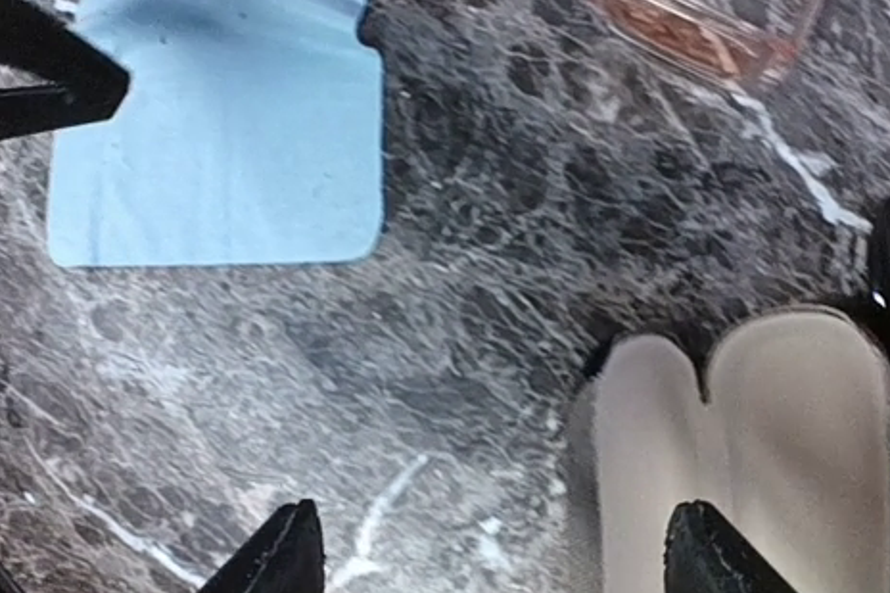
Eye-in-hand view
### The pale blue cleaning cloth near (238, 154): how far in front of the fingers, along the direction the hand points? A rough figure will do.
14 cm

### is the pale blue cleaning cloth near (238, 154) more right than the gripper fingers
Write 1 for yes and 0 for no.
0

